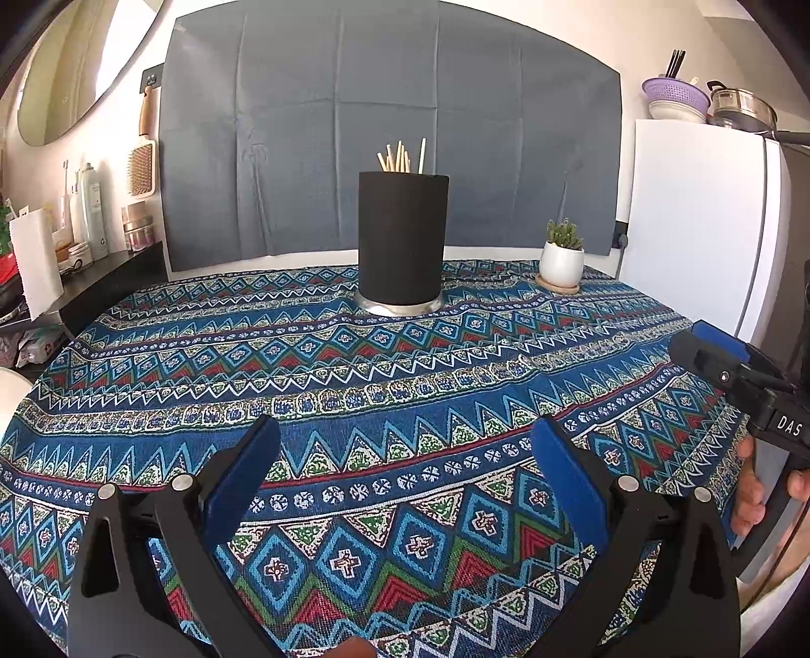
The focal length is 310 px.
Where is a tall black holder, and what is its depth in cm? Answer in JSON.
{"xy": [400, 209], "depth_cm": 31.6}
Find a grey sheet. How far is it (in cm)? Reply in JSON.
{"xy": [282, 99], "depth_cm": 44.3}
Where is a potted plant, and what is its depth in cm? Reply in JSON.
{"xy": [563, 254], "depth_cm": 45.1}
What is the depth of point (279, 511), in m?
0.140
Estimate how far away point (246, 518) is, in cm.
13.2
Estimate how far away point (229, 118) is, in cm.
43.1
